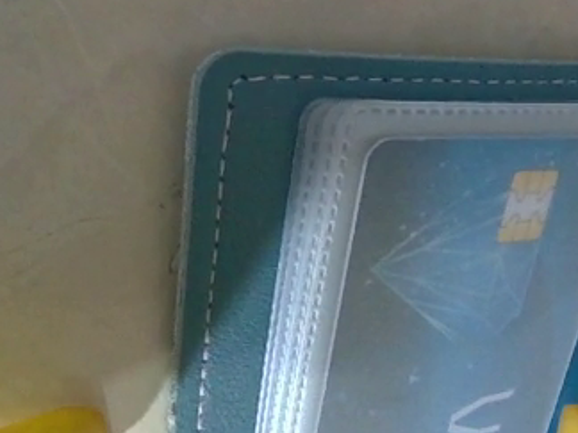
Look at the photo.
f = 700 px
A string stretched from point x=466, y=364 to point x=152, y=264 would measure 0.050 m.
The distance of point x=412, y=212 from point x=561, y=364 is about 0.048 m.
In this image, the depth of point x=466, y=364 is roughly 0.107 m.
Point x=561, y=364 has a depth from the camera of 0.117 m.
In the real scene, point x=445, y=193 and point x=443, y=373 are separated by 0.031 m, point to point.
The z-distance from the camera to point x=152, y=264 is 0.091 m.
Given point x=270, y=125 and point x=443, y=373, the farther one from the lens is point x=443, y=373.
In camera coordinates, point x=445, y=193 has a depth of 0.090 m.
